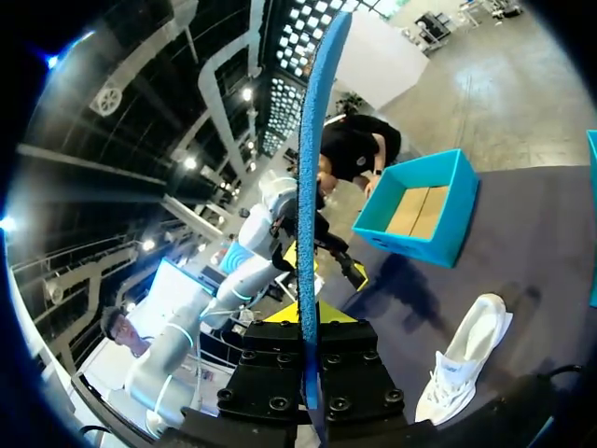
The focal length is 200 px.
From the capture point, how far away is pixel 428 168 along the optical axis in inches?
21.70

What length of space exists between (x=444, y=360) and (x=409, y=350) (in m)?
0.230

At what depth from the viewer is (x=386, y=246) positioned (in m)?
0.631

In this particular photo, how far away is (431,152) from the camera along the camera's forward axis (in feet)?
6.526

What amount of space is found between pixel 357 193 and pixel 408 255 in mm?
2871

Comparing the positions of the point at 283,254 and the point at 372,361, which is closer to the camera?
the point at 372,361

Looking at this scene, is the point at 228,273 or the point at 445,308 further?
the point at 228,273

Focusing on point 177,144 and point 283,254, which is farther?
point 177,144

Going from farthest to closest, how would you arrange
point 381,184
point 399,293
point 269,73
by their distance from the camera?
1. point 269,73
2. point 381,184
3. point 399,293

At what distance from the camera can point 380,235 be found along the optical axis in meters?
0.557

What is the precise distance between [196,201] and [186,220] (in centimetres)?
129.7

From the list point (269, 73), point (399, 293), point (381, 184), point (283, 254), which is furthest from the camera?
point (269, 73)

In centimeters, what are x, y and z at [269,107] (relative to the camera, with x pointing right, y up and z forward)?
(-170.6, 487.8, 666.2)

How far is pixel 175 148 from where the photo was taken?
457.6cm

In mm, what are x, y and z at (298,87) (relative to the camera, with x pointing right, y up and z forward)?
(-498, 5192, 5799)

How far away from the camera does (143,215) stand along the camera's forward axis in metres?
4.477

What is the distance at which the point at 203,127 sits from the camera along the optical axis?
5.091 meters

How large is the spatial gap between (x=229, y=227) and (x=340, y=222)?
5.273 metres

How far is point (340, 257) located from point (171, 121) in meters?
5.969

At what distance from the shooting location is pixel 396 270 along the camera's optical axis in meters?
0.589

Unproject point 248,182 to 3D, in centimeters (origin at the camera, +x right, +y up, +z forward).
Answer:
(-243.6, 181.8, 716.9)

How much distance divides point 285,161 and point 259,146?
4.132ft

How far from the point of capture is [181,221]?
6.120 meters
